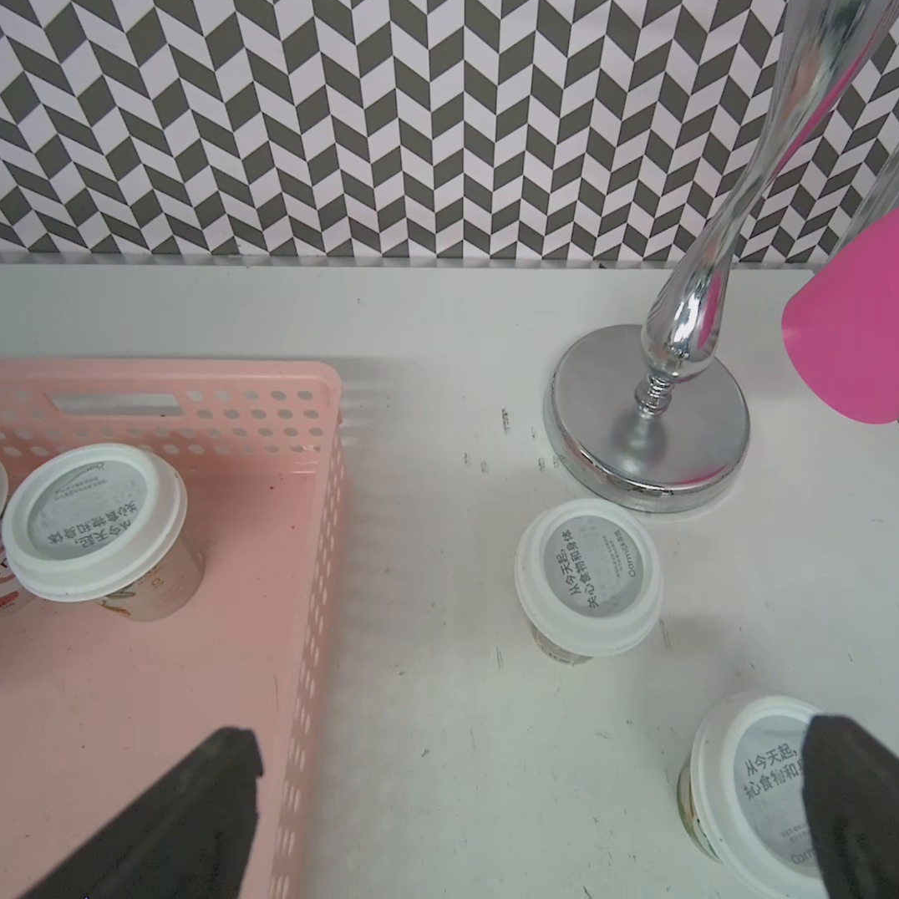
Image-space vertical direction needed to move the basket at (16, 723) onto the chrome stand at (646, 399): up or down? up
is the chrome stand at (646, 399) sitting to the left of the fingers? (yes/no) No.
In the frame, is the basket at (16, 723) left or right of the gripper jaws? left
